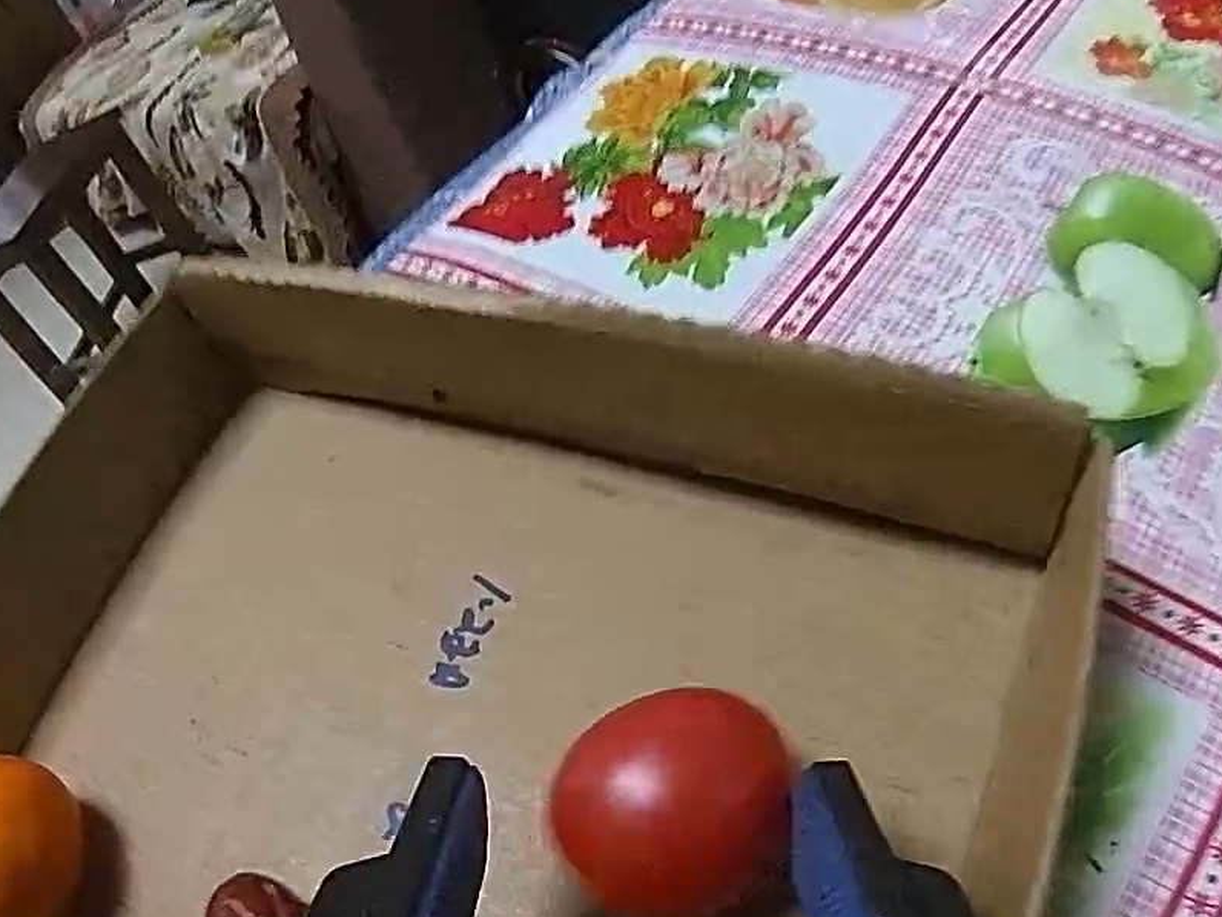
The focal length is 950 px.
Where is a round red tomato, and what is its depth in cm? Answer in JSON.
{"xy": [671, 807], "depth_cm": 11.7}
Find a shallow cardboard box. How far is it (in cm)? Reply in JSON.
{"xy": [637, 392], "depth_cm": 16.4}
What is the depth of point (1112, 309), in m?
0.177
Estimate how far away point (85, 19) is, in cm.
227.5
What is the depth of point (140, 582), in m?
0.200
